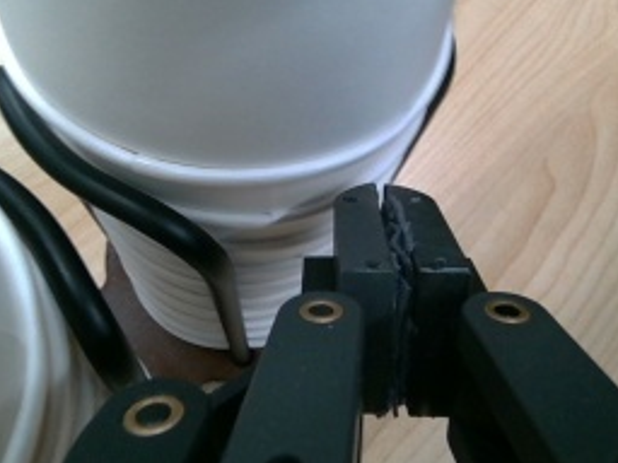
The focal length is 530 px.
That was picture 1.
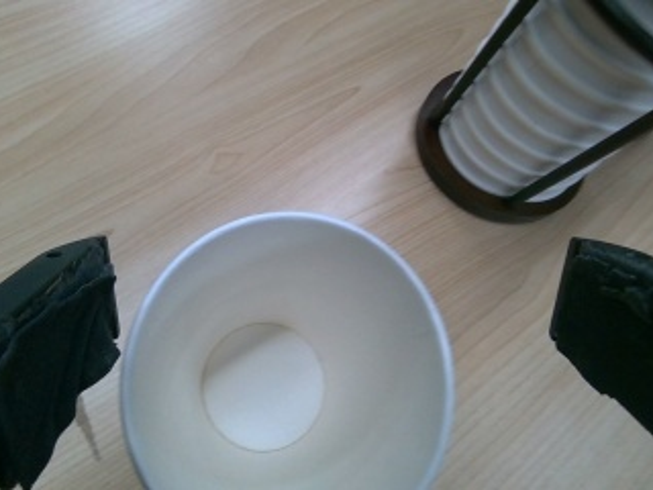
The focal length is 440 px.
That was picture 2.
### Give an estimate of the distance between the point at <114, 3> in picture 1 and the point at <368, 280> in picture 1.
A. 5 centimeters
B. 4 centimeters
A

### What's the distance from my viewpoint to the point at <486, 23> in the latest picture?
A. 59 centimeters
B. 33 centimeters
B

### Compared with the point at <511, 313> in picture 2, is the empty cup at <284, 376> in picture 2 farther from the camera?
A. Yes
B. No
B

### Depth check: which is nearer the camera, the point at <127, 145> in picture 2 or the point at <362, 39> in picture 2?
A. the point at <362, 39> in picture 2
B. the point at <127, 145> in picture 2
B

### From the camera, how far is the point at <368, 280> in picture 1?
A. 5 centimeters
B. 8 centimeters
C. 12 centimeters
B

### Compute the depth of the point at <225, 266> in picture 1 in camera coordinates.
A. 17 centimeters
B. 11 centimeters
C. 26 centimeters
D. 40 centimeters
B

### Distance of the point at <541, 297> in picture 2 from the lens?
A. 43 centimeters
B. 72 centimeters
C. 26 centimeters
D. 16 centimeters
C

